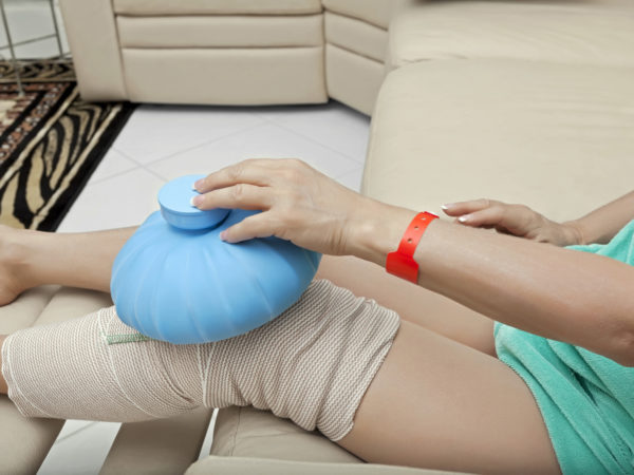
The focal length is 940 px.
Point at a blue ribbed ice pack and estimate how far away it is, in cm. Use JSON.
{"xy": [204, 272], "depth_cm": 88.6}
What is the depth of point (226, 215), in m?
0.929
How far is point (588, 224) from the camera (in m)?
1.139
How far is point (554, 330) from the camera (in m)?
0.837
